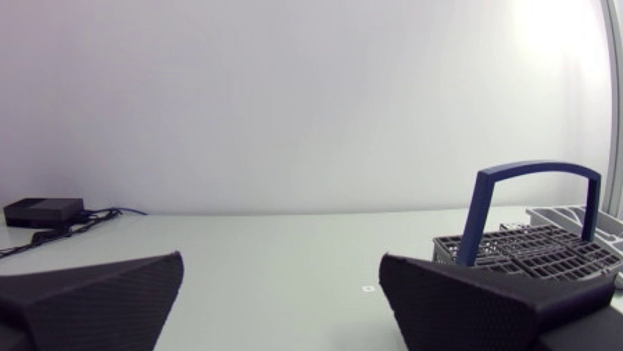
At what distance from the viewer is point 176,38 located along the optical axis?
685 mm

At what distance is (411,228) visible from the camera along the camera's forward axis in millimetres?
702

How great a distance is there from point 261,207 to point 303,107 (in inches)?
10.88

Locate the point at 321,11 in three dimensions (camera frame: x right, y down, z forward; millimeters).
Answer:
(32, -412, 719)

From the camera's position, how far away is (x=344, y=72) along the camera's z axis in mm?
759

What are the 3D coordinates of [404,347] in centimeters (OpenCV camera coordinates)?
(11.0, 19.3, 30.9)

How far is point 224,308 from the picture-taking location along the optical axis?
1.257 feet

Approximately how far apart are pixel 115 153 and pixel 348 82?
641mm

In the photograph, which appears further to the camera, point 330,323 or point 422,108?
point 422,108

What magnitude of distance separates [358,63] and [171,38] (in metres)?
0.48

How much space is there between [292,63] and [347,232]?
423 millimetres

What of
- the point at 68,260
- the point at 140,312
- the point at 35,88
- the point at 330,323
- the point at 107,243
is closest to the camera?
the point at 140,312

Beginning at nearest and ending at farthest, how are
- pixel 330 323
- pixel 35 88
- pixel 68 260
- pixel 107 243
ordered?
pixel 330 323
pixel 68 260
pixel 107 243
pixel 35 88

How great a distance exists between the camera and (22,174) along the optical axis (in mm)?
683

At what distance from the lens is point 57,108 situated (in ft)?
2.19

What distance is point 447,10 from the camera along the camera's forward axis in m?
0.76

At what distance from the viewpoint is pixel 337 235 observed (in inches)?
26.25

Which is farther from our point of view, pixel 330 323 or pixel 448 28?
pixel 448 28

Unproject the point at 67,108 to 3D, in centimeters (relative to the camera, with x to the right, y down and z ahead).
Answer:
(-67.8, -19.4, 67.4)

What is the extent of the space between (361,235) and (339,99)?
1.110 ft

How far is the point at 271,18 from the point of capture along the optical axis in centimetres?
70.7

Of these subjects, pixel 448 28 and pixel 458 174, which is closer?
pixel 448 28

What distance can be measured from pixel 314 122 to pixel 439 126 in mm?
353
